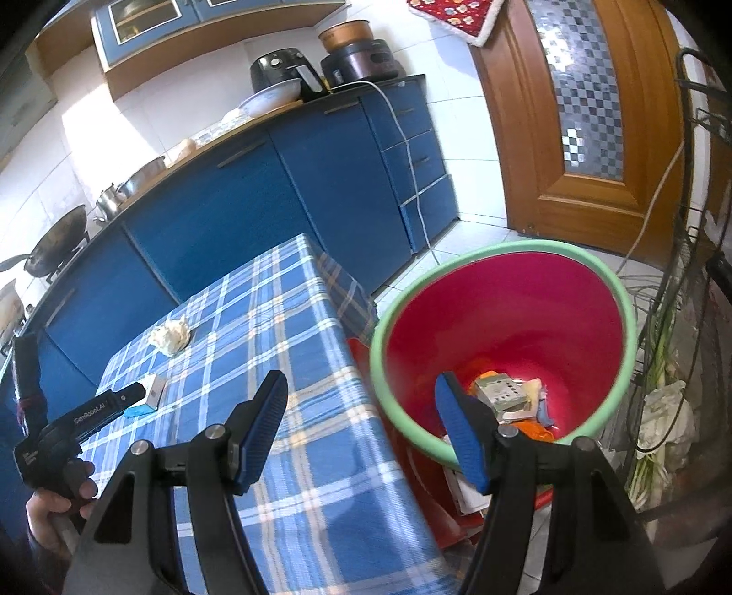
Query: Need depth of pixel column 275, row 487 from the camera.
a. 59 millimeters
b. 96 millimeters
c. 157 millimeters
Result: c
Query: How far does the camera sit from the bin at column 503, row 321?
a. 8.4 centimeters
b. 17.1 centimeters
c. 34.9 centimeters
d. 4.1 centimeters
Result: c
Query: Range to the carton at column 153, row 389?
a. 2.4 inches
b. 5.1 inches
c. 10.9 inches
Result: c
